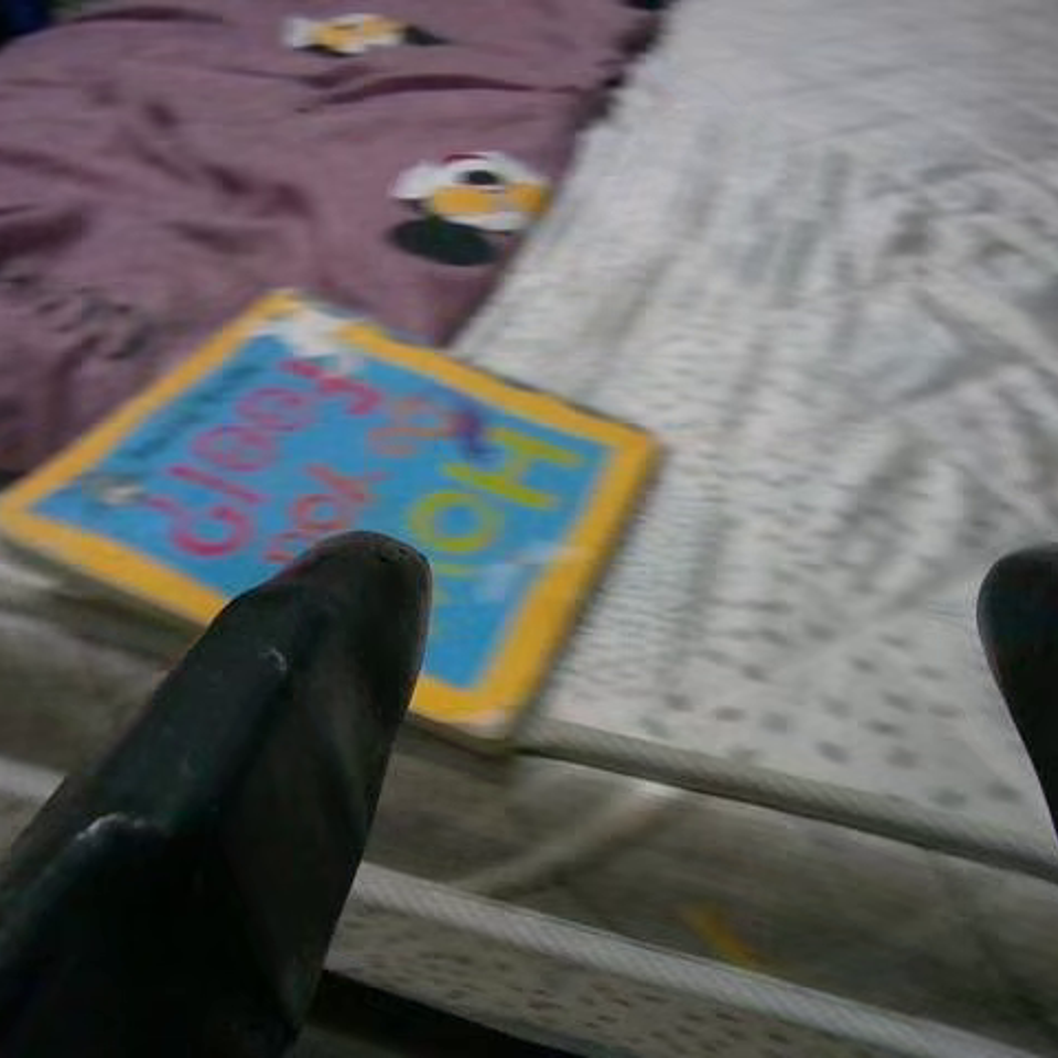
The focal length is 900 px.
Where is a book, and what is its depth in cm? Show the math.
Position in the image: (305, 428)
Edges: (121, 405), (586, 597)
Apparent size = √((586 − 121)² + (597 − 405)²) = 503 px
True size ≈ 18.8 cm
Depth = focal length × true size / apparent size = 900 × 18.8 / 503 = 33.6 cm
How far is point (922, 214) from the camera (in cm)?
55.8
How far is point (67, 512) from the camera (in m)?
0.295
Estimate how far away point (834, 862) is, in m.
0.264
